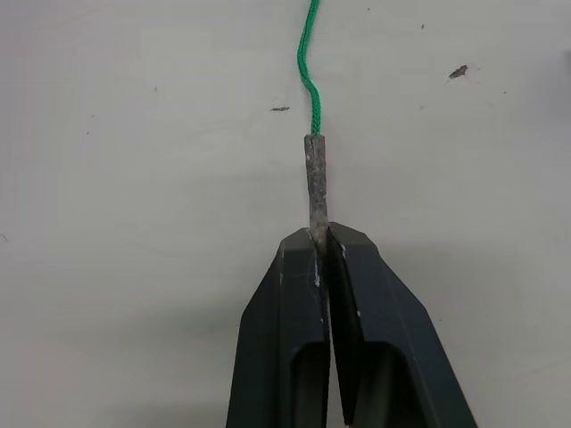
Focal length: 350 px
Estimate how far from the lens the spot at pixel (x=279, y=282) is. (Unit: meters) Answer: Roughly 0.072 m from the viewpoint.
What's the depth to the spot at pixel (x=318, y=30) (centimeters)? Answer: Maybe 12.3 cm.
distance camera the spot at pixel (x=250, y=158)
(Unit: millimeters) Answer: Approximately 109 mm.
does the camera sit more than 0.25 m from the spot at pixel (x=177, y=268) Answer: no
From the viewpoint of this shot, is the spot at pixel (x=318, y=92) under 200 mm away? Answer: yes
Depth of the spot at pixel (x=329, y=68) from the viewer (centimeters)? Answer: 11.8 cm, roughly.
